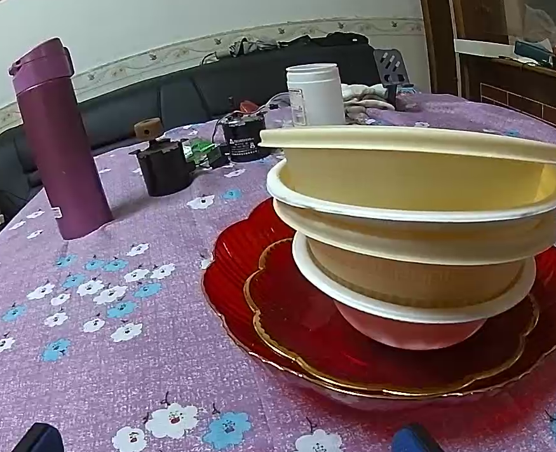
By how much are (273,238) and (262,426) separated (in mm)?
129

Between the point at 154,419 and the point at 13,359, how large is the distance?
0.137 meters

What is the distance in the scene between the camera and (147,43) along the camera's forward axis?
5.274 ft

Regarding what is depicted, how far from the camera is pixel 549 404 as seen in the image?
0.482 ft

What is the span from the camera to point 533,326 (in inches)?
6.27

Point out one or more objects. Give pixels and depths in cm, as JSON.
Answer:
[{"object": "purple flask", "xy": [58, 138], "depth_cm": 35.9}, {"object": "white jar", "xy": [314, 93], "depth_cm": 58.4}, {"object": "pink bowl", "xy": [411, 328], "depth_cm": 15.7}]

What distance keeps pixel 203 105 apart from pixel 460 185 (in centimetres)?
153.0

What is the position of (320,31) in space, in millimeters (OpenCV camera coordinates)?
(230, -965, 1747)

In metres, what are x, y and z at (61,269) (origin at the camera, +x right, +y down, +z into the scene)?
(-0.207, 0.035, 0.334)

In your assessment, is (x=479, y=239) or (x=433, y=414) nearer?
(x=479, y=239)

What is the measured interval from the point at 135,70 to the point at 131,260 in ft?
5.256

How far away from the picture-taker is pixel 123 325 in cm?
24.5

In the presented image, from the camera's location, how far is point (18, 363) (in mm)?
217

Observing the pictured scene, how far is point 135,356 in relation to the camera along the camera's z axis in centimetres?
21.6

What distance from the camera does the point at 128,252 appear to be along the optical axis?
343mm

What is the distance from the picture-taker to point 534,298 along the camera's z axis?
0.176m

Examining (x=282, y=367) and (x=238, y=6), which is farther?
(x=238, y=6)
